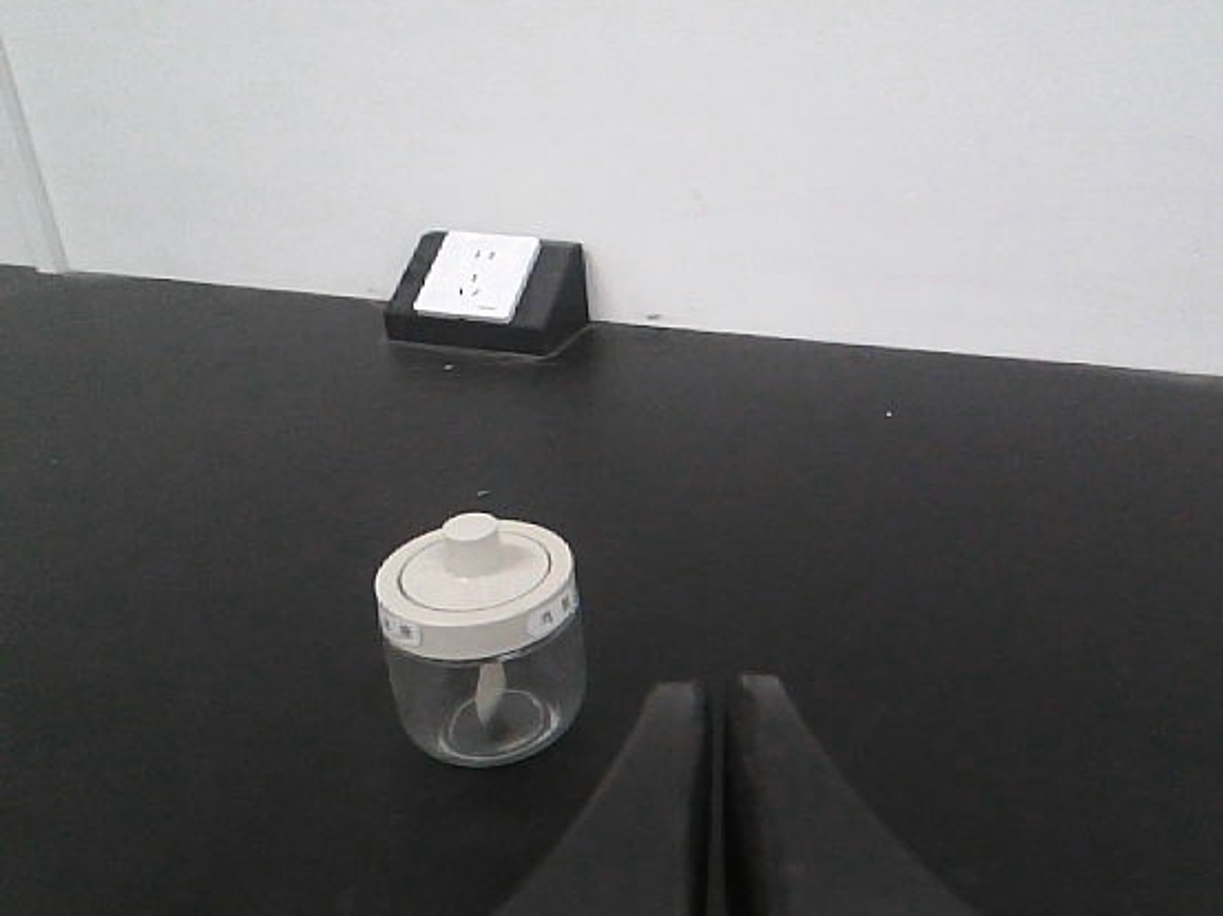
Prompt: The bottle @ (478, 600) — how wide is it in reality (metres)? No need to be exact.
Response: My estimate is 0.08 metres.

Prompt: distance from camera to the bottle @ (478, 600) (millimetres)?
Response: Around 434 millimetres.

